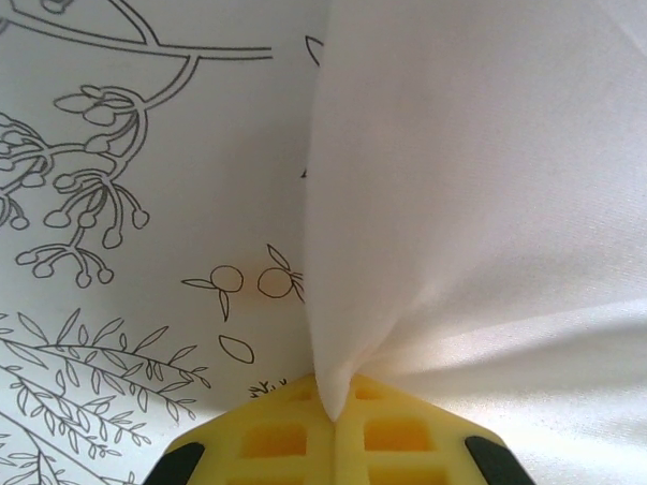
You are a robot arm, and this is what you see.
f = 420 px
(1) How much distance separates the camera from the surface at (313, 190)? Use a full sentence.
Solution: The surface at (313, 190) lies at roughly 7 centimetres from the camera.
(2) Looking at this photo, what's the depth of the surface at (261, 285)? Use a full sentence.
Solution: Measured from the camera, the surface at (261, 285) is 8 centimetres away.
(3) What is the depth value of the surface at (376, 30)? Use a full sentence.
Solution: From the lens, the surface at (376, 30) is about 6 centimetres away.
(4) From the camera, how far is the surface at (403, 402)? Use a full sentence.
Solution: Seen from the camera, the surface at (403, 402) lies at a depth of 8 centimetres.
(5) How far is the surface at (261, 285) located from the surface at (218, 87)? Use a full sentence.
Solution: The Euclidean distance from the surface at (261, 285) to the surface at (218, 87) measures 4 centimetres.
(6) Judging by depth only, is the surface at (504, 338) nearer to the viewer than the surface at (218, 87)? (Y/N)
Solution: N
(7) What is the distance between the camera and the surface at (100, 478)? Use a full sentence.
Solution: The surface at (100, 478) sits 10 centimetres from the camera.
